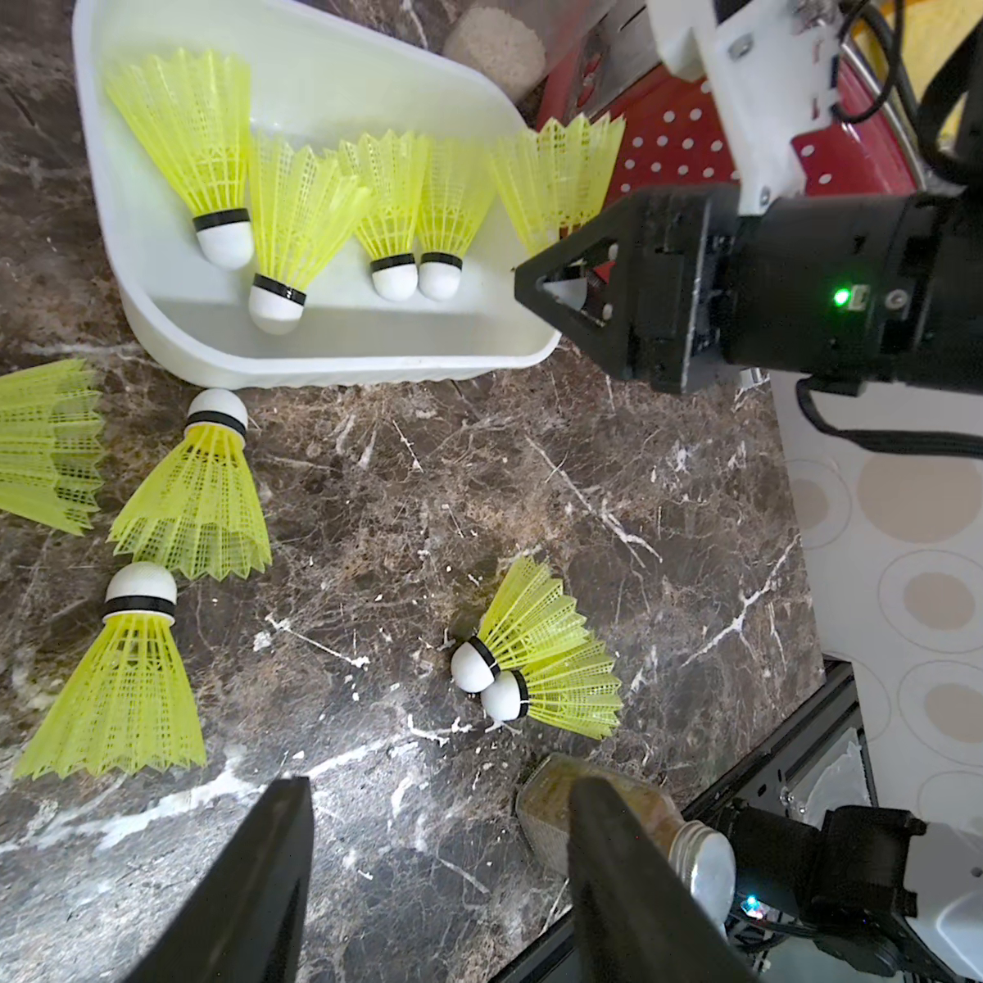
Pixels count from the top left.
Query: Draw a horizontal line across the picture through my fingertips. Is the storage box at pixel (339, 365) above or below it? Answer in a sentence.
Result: The storage box at pixel (339, 365) appears above the fingertips in the picture.
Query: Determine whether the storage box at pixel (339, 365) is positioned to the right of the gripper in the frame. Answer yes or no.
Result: No.
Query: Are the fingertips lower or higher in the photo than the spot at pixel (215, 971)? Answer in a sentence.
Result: The fingertips are higher in the photo.
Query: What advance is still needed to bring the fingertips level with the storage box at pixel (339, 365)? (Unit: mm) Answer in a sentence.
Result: Depth-wise, along the approach, the storage box at pixel (339, 365) lies in front of the fingers by 177 millimeters.
